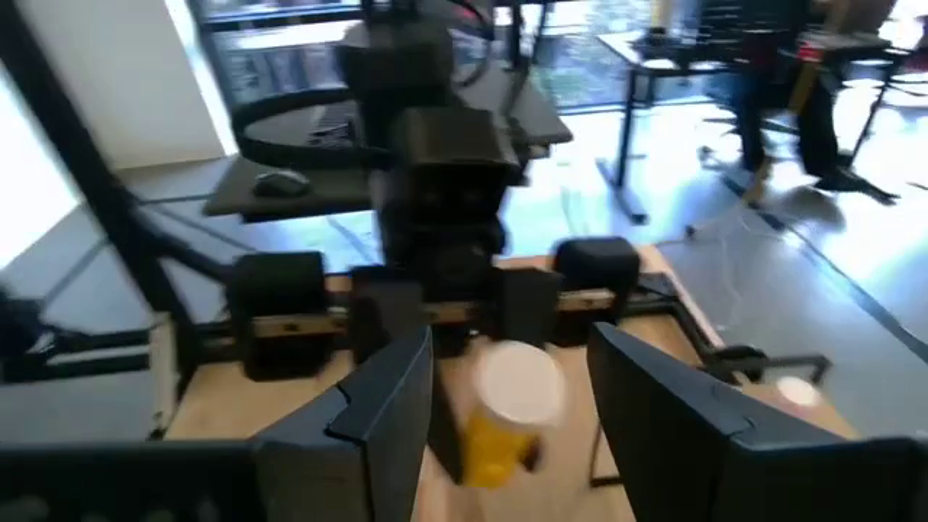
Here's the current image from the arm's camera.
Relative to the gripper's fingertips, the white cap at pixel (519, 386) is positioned 3 millimetres to the right, 26 millimetres down and 20 millimetres forward.
